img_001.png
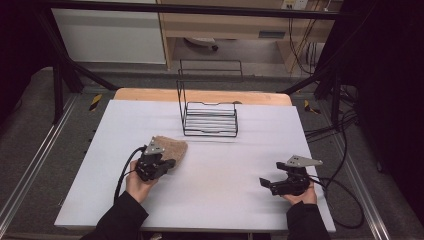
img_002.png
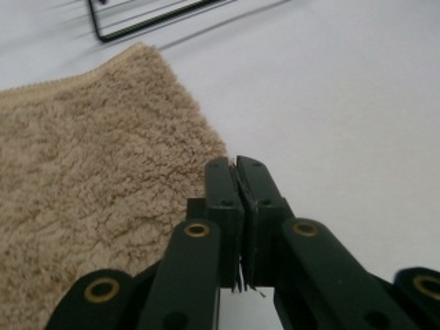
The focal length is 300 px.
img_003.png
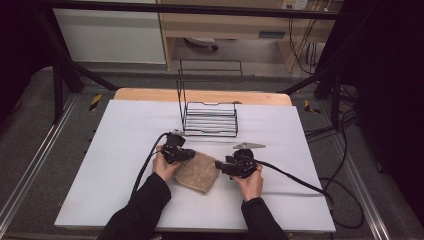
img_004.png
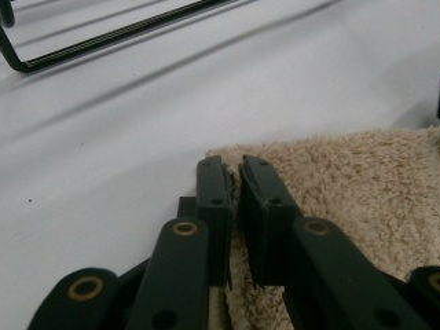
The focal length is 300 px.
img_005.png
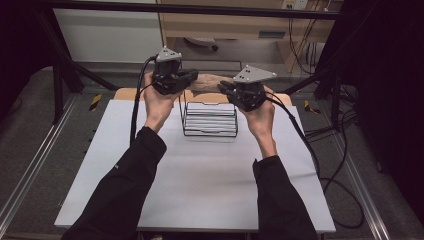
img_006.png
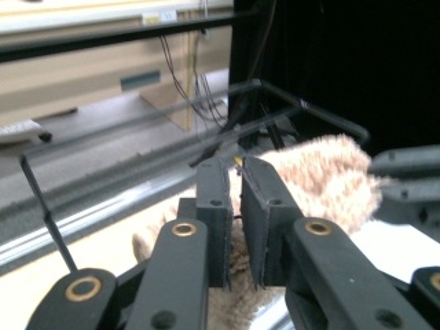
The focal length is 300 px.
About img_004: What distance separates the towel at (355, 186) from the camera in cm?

The camera is 11.3 centimetres from the towel at (355, 186).

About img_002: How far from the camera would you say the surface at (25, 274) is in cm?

9.9 centimetres from the camera.

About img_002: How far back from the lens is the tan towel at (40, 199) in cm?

12.1 centimetres from the camera.

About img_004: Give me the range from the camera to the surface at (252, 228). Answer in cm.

It's 8.3 centimetres away.

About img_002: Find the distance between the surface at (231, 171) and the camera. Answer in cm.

The surface at (231, 171) sits about 9.9 centimetres away.

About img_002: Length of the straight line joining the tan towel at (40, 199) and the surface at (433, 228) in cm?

Around 19.9 centimetres.

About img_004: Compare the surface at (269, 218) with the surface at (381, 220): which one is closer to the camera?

That's the surface at (269, 218).

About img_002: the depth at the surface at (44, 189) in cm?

The camera is 12.6 centimetres from the surface at (44, 189).

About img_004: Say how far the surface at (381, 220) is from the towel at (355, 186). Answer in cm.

Estimated: 1.5 centimetres.

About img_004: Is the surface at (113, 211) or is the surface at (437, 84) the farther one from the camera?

The surface at (437, 84) is the more distant one.

